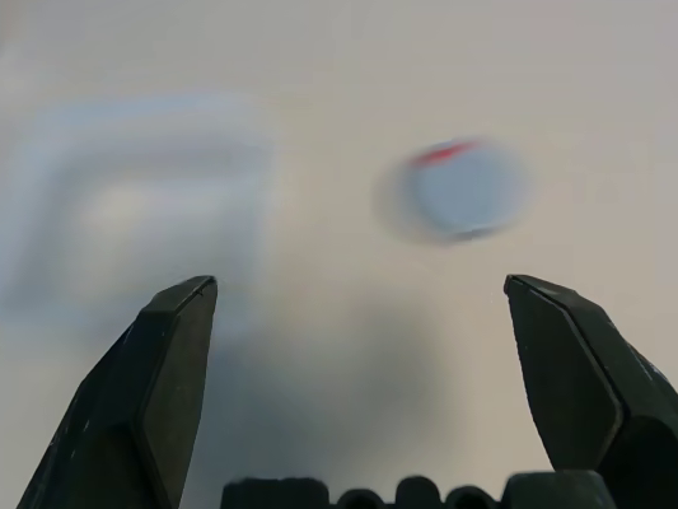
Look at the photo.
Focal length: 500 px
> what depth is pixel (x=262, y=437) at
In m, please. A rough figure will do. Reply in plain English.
Looking through the camera, pixel (x=262, y=437) is about 0.16 m away.
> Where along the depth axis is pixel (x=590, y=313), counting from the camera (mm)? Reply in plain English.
Pixel (x=590, y=313) is at a depth of 97 mm.
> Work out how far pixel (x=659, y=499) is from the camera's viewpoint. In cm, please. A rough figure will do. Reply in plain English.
Relative to the camera, pixel (x=659, y=499) sits at a depth of 7 cm.
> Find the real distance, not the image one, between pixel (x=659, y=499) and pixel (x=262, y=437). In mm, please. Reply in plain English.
The straight-line distance between pixel (x=659, y=499) and pixel (x=262, y=437) is 117 mm.
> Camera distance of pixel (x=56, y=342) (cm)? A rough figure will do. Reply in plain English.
Along the camera's viewing axis, pixel (x=56, y=342) is 19 cm out.
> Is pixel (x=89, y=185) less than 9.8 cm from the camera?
No
